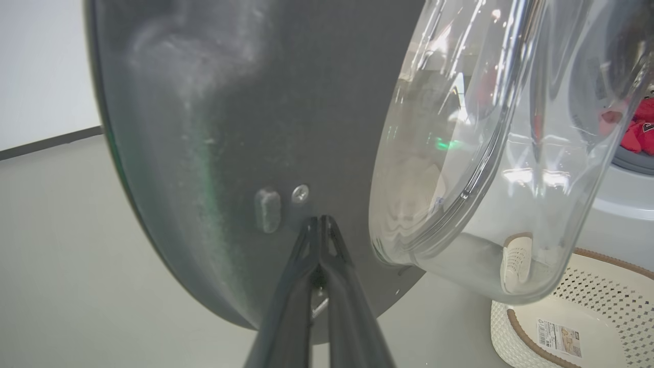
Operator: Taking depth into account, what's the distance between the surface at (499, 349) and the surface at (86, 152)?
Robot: That's roughly 144.7 centimetres.
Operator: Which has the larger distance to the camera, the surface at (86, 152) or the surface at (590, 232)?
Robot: The farther one is the surface at (86, 152).
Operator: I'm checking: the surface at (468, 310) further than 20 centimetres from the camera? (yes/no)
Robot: yes
